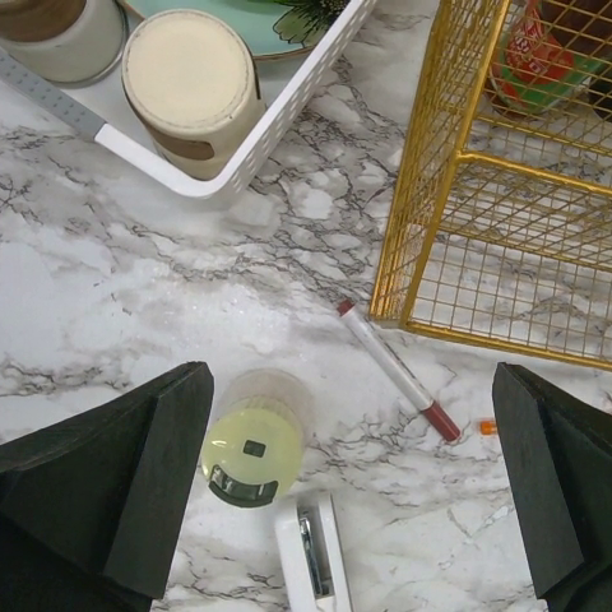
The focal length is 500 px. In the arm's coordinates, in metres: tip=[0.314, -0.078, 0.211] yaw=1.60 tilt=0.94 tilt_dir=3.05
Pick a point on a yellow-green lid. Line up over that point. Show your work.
Yellow-green lid: at (253, 451)
Going straight down, the gripper lands at: (320, 356)
Offset right in the image: about -0.035 m
Offset up in the image: about -0.041 m
Image right, in the arm's axes = (cos(yaw), sin(yaw)) = (cos(1.60), sin(1.60)) = (-0.029, 1.000)
Image up, in the arm's axes = (-sin(yaw), cos(yaw)) = (-1.000, -0.029)
Move = offset right * image right + offset up * image up = -0.035 * (-0.029, 1.000) + (-0.041) * (-1.000, -0.029) = (0.042, -0.034) m
New position = tip + move = (0.314, -0.078) + (0.042, -0.034) = (0.356, -0.112) m
Length of the move = sqrt(0.042^2 + (-0.034)^2) = 0.054 m
Lined up to begin with (within 0.02 m)? 0.054 >= 0.02, so no
